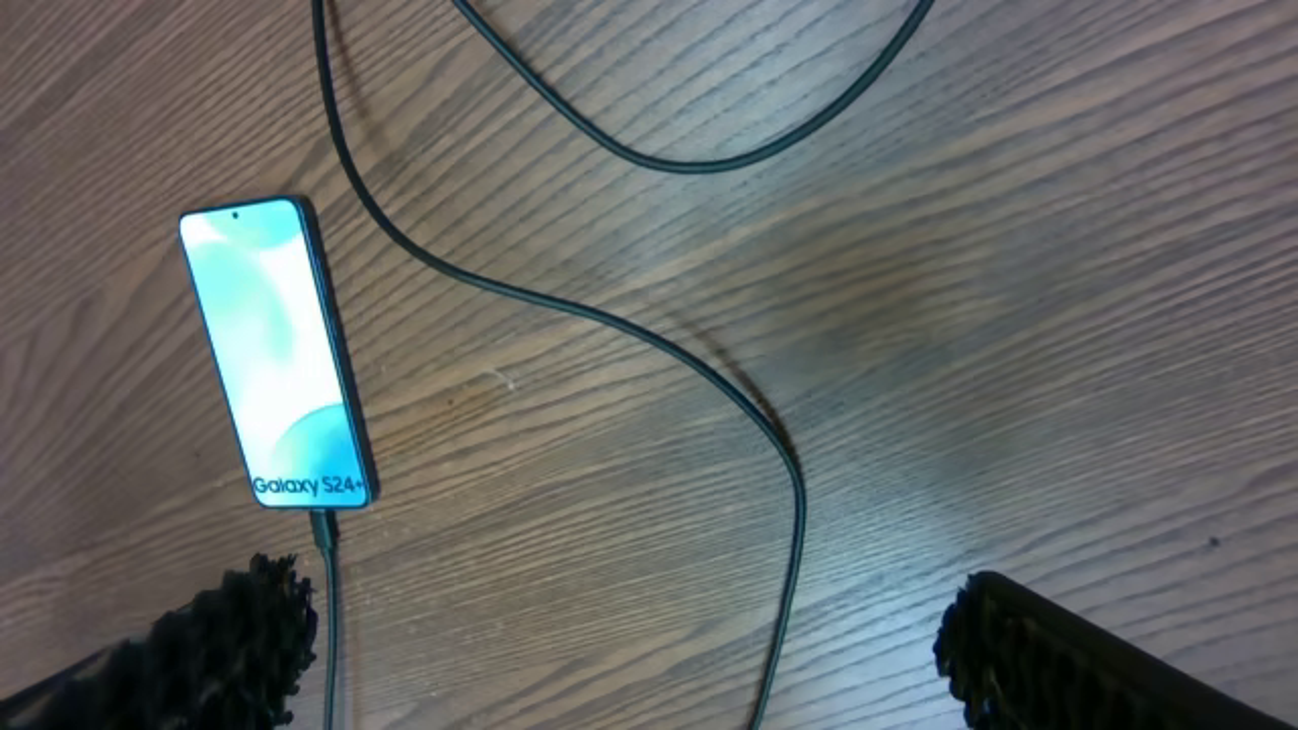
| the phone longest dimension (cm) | 15.6 |
